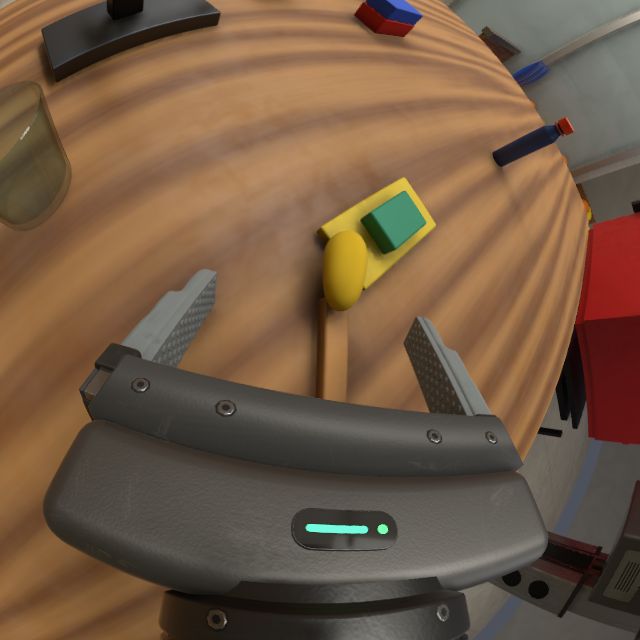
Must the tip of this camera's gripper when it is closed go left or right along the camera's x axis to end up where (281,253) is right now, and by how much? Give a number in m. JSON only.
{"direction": "left", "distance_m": 0.022}

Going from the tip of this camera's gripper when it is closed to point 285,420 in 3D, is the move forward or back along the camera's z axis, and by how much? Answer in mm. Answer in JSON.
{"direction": "back", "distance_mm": 94}

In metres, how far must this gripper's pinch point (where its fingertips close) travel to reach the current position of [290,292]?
0.027

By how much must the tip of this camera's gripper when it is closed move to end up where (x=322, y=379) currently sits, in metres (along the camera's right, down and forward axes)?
(0.003, 0.040, 0.011)

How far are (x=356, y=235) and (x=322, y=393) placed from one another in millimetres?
94

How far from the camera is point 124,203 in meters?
0.131

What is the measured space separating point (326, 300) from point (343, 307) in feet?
0.053

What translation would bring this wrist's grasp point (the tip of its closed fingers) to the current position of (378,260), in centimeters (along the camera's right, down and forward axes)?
(4.2, -3.5, 3.5)

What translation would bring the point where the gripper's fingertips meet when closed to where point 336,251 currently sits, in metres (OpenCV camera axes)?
(0.011, -0.032, 0.000)

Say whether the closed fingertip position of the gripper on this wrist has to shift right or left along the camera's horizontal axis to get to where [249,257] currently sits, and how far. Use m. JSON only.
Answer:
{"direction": "left", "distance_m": 0.040}

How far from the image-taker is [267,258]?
6.55 inches

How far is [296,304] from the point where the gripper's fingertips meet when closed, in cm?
2.3

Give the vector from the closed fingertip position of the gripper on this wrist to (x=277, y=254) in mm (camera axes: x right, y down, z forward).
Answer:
(-24, -34, 17)

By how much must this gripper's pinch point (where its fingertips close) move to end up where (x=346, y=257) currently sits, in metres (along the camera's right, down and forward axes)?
(0.016, -0.028, -0.002)

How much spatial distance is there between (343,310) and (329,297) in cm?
1.1

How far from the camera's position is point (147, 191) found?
0.450 ft

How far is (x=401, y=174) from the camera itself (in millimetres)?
221

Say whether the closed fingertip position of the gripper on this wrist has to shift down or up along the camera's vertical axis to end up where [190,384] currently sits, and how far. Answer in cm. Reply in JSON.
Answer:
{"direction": "down", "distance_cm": 2.0}

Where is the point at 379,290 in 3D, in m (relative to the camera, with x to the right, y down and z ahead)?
(0.042, -0.021, 0.198)

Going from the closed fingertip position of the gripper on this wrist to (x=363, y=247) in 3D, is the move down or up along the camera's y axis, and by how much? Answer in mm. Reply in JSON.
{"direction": "up", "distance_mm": 35}
